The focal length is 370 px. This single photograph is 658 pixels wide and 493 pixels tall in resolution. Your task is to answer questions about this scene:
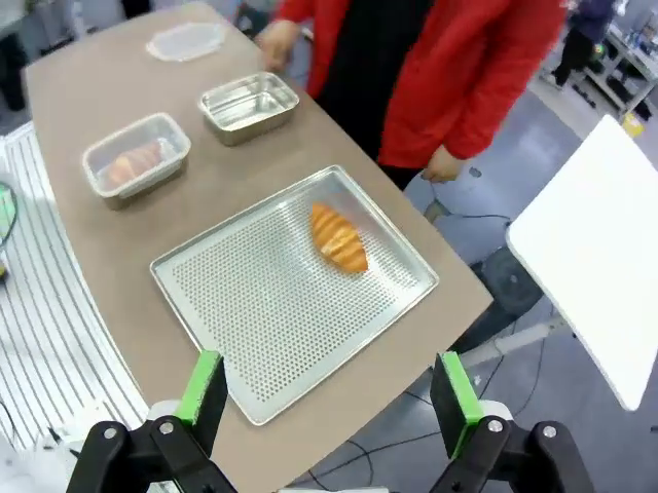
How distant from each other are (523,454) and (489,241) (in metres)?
1.998

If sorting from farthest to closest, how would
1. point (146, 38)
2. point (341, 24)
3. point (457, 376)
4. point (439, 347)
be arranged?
1. point (146, 38)
2. point (341, 24)
3. point (439, 347)
4. point (457, 376)

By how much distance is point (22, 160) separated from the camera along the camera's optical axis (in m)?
0.721

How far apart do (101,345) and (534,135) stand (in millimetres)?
2986

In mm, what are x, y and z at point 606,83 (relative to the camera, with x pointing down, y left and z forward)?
(-2056, -3314, 3234)

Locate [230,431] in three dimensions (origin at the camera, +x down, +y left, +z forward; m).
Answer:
(0.258, 0.145, 0.486)

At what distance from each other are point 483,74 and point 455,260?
0.367 metres

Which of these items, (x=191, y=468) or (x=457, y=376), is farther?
(x=457, y=376)

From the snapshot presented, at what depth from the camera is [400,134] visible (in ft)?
2.633

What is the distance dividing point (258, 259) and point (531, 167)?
235.1 centimetres

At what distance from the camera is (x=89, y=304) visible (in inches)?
25.02

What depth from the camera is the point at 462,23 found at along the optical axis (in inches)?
19.94

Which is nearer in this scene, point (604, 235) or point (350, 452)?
point (604, 235)

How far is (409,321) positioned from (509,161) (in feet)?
6.869

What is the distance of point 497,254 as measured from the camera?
133.1 centimetres

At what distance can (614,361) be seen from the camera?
0.689 metres

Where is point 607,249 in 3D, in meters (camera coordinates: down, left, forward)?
(-0.016, -0.780, 0.844)

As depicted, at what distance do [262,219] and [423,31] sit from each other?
0.476 m

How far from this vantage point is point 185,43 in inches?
32.21

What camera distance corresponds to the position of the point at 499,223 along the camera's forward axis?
77.90 inches

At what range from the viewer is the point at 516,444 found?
0.085 meters

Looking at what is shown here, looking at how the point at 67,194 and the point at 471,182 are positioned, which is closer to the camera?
the point at 67,194

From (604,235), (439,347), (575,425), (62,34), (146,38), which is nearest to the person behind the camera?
(439,347)
